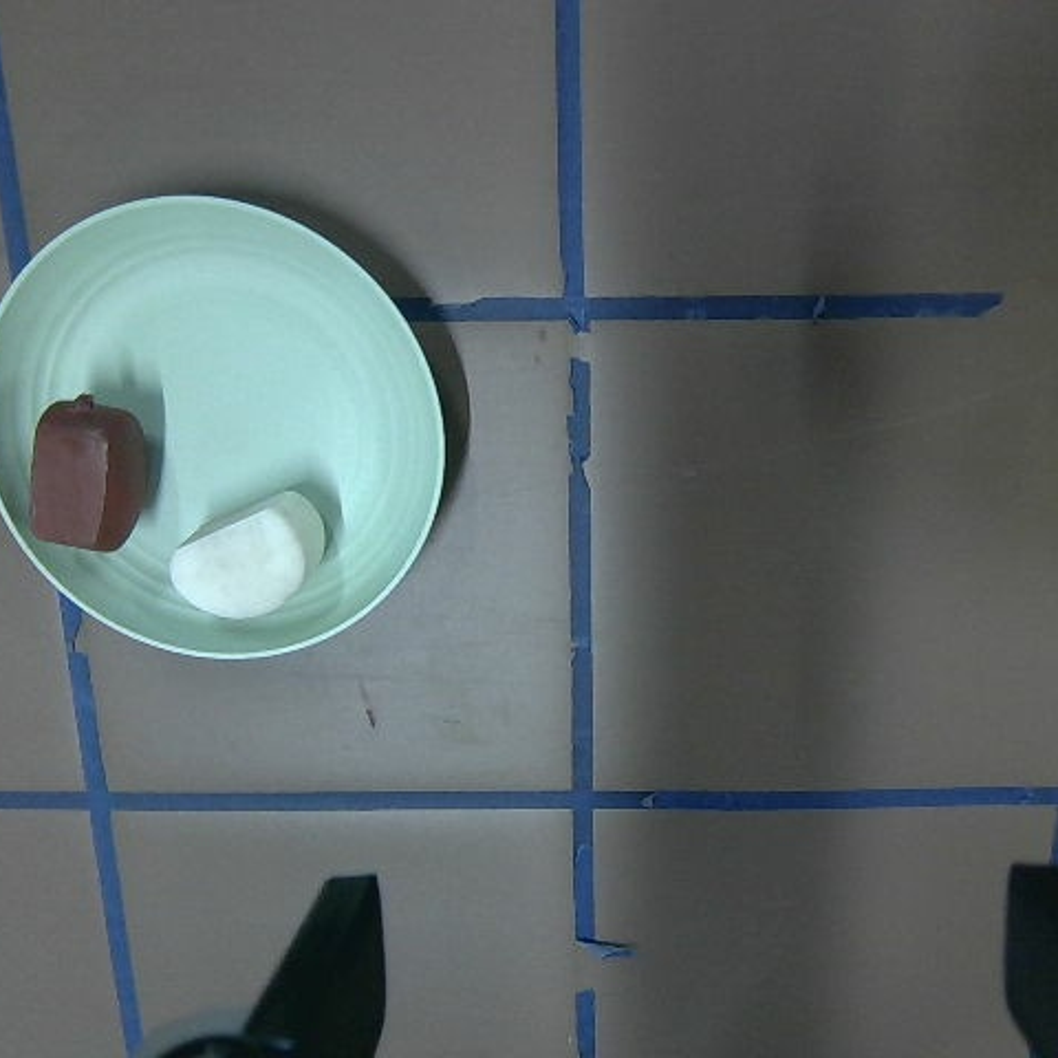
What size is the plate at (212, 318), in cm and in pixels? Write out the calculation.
Actual size ≈ 19.7 cm
Opposite edges: (37, 255), (380, 598)
Size in the image = √((380 − 37)² + (598 − 255)²) = 485 px
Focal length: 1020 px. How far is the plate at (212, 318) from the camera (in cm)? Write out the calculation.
Depth = focal length × actual size / size in the image = 1020 × 19.7 / 485 = 41.4 cm
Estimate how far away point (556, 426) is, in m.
0.459
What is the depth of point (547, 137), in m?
0.428
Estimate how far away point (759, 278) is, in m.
0.442
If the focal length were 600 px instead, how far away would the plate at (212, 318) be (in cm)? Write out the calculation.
Depth = focal length × actual size / size in the image = 600 × 19.7 / 485 = 24.4 cm
